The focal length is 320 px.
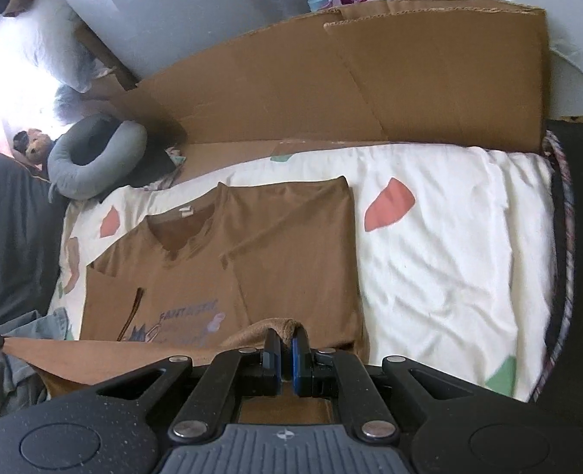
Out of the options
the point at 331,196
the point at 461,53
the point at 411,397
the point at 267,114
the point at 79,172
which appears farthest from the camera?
the point at 79,172

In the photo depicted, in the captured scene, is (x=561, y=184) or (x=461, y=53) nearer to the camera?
(x=561, y=184)

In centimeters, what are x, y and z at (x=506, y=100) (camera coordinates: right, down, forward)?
(21.7, -14.3, 25.2)

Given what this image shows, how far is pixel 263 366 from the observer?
0.302ft

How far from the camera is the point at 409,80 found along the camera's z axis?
0.307 m

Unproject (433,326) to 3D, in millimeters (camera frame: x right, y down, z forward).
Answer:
(137, 83, 280)

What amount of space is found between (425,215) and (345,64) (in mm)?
197

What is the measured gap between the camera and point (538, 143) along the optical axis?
27.3cm

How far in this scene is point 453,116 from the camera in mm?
321

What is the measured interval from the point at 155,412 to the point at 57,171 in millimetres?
824

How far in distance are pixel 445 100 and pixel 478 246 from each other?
0.533 feet

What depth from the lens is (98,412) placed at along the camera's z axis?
52 mm

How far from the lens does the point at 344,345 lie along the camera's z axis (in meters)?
0.309

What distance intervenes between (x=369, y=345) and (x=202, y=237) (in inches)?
12.16

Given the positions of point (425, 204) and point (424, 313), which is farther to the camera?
point (425, 204)

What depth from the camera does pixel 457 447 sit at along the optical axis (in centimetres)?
4.5

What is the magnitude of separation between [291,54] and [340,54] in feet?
0.281

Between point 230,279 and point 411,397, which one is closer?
point 411,397

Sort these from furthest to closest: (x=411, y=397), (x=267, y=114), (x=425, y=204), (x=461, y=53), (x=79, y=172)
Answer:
(x=79, y=172), (x=267, y=114), (x=425, y=204), (x=461, y=53), (x=411, y=397)

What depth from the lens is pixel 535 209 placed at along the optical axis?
0.262 metres

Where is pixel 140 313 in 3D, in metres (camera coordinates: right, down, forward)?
(-0.252, 0.124, 0.485)

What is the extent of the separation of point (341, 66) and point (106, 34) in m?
0.549

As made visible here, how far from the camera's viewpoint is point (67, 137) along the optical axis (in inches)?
26.79
